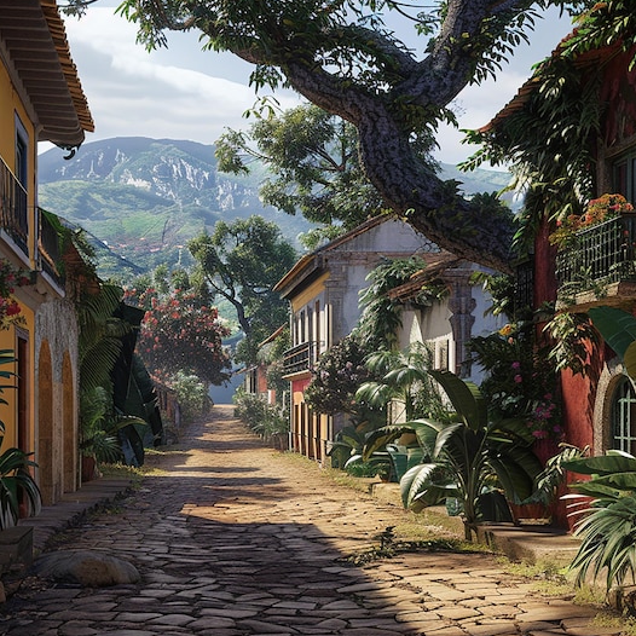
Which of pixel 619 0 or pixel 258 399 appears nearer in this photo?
pixel 619 0

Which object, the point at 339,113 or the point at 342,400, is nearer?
the point at 339,113

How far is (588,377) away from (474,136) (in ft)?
12.2

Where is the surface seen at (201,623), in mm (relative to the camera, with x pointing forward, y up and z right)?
(8289, -2308, -882)

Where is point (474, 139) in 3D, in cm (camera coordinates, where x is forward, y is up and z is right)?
(1418, 232, 204)

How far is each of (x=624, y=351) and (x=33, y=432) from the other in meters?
9.04

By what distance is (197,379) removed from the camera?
6789 cm

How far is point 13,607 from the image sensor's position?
28.1 ft

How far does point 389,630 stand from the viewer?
8039 mm

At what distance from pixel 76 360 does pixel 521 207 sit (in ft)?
31.2

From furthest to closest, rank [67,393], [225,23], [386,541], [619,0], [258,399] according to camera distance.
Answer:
[258,399] → [67,393] → [225,23] → [386,541] → [619,0]

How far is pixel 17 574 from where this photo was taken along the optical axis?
9.52 metres

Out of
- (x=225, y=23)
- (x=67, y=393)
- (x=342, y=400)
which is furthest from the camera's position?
(x=342, y=400)

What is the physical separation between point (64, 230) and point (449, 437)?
6.87 m

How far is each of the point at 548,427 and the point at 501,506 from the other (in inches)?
57.1

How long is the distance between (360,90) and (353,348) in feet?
41.6

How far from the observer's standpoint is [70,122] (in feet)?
51.8

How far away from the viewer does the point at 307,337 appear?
125ft

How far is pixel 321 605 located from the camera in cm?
918

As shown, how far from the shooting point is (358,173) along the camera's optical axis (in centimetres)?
3780

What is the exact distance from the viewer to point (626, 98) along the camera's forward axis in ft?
38.0

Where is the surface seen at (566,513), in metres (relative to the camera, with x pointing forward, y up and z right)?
(12.74, -2.28, 2.90)

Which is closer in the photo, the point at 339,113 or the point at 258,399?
the point at 339,113
